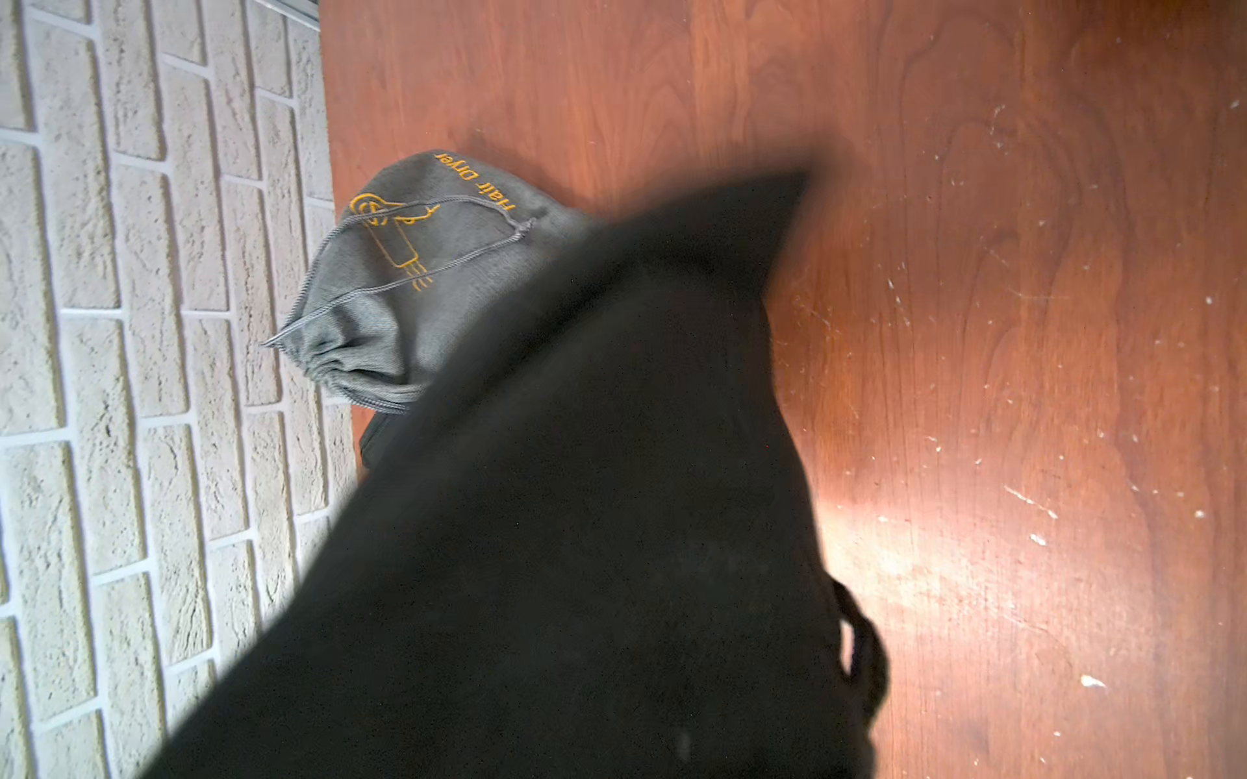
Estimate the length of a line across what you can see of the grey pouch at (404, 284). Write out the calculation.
Real size ~ 19.7 cm
Edges: (316, 382), (507, 172)
Apparent size = sqrt((507 - 316)**2 + (382 - 172)**2) = 284 px
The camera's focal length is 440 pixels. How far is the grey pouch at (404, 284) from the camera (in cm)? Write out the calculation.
Distance = focal length * real size / apparent size = 440 * 19.7 / 284 = 30.5 cm
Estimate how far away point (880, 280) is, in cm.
21.8
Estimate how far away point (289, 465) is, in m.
0.60
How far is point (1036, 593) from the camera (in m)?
0.19
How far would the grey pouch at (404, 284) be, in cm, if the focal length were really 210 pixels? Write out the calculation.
Distance = focal length * real size / apparent size = 210 * 19.7 / 284 = 14.6 cm
